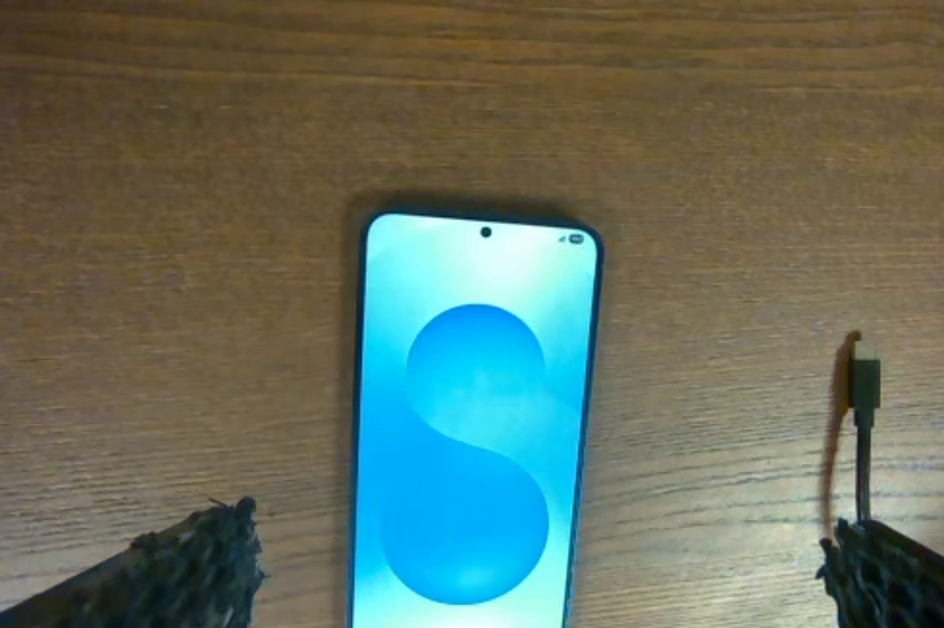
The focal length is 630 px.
How much approach distance remains between the fingertips and the phone at 478,442? Tell me briefly.

Approximately 9.8 centimeters.

Is the phone at 478,442 located on the left relative to the gripper in this image? (Y/N)

Y.

